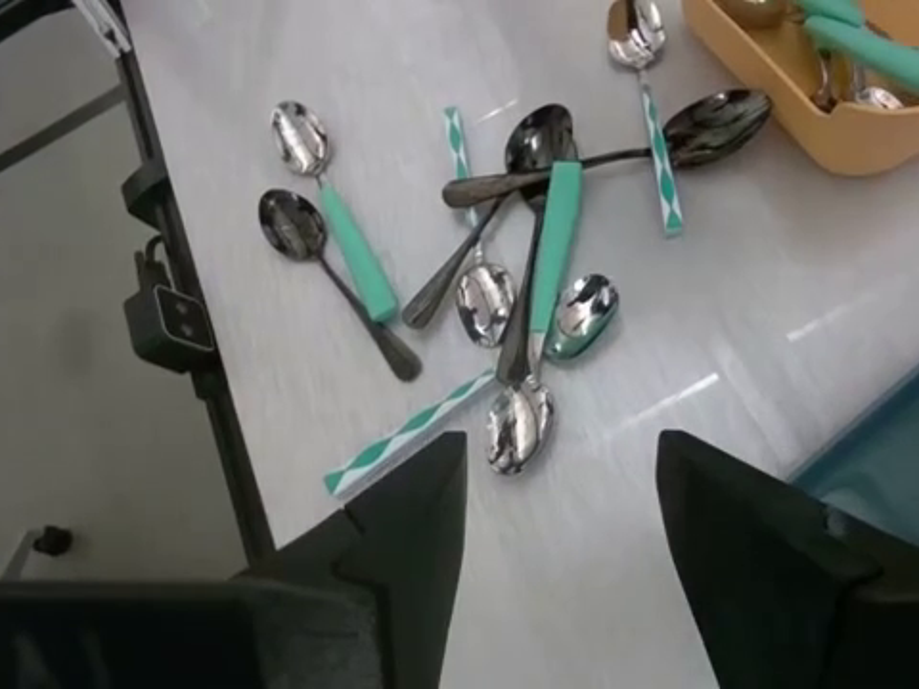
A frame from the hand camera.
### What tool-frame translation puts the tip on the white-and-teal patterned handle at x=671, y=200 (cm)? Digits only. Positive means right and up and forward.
(9.1, 0.8, 28.1)

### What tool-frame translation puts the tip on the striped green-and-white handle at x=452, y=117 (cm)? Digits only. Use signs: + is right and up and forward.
(-4.4, 5.4, 36.2)

